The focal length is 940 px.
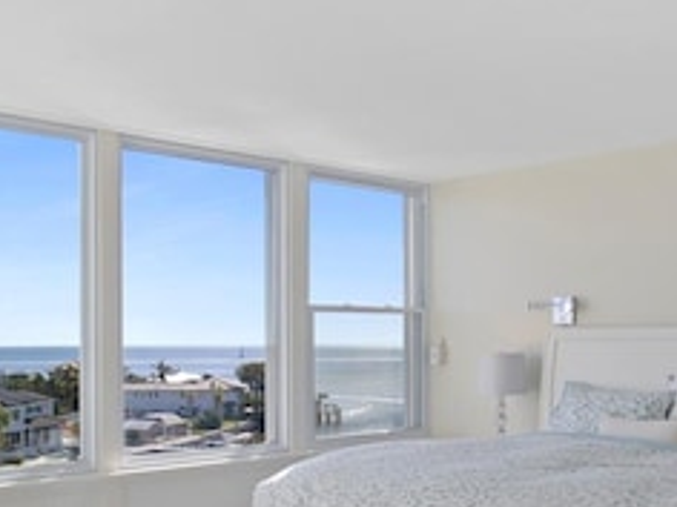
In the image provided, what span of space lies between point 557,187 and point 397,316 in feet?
4.30

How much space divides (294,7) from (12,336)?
7.10ft

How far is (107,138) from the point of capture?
15.3 ft

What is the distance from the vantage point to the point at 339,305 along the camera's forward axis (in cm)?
577

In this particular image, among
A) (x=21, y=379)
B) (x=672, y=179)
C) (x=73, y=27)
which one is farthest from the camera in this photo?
(x=672, y=179)

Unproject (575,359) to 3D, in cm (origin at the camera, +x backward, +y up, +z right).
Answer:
(-527, -61, 133)

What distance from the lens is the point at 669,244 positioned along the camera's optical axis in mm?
5056

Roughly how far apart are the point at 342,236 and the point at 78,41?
276 centimetres

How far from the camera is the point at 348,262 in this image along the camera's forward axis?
19.3ft

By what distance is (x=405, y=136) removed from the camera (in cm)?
487

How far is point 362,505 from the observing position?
330 centimetres

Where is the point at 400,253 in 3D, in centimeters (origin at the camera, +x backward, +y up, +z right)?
(-626, -2, 40)

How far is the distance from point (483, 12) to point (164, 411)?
272 cm

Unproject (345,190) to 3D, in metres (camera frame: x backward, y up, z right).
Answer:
(-5.93, 0.37, 0.04)

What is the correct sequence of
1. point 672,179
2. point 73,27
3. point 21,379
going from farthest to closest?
1. point 672,179
2. point 21,379
3. point 73,27

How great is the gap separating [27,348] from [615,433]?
2.79 meters

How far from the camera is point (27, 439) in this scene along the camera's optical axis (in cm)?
432

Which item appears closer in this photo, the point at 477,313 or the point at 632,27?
the point at 632,27

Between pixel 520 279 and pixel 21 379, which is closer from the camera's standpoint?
pixel 21 379

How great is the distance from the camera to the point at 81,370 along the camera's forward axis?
4534mm

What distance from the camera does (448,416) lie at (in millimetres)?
6064

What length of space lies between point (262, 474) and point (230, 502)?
250 mm

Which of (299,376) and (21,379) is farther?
(299,376)
